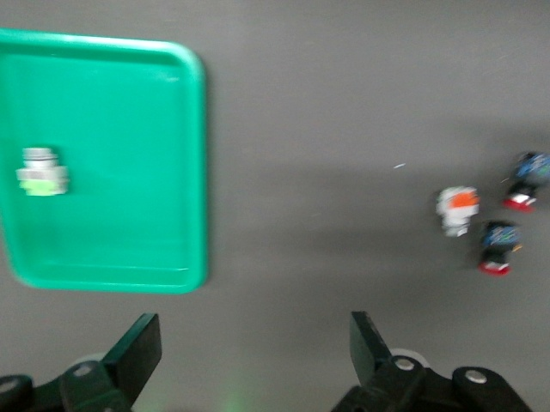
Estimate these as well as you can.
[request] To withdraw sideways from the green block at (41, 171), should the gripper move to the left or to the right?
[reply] right
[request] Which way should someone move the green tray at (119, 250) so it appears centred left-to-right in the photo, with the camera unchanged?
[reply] right
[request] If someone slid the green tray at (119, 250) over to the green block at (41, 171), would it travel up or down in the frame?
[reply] up
